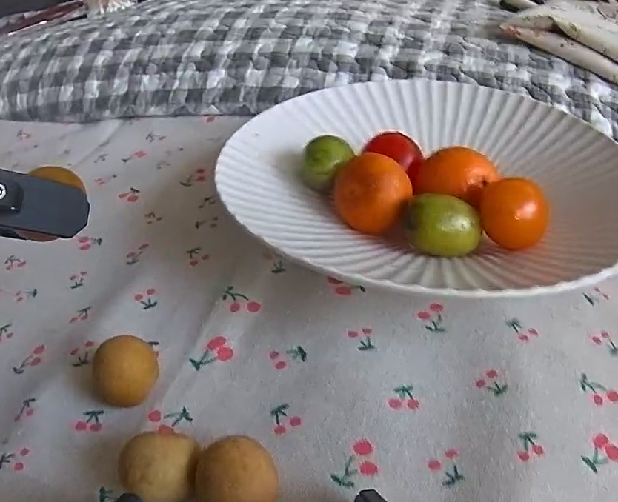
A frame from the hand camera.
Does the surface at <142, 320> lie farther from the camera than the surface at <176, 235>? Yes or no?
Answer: No
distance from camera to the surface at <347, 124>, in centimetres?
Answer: 33.0 cm
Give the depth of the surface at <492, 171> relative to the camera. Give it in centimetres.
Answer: 25.6 cm
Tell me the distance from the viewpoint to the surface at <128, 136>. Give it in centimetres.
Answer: 41.5 cm
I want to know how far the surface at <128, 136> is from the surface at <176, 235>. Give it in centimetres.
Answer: 16.6 cm
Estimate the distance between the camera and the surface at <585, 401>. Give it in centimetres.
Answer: 18.5 cm
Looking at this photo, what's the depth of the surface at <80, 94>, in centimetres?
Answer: 45.7 cm
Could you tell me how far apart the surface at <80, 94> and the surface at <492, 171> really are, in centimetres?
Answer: 36.6 cm
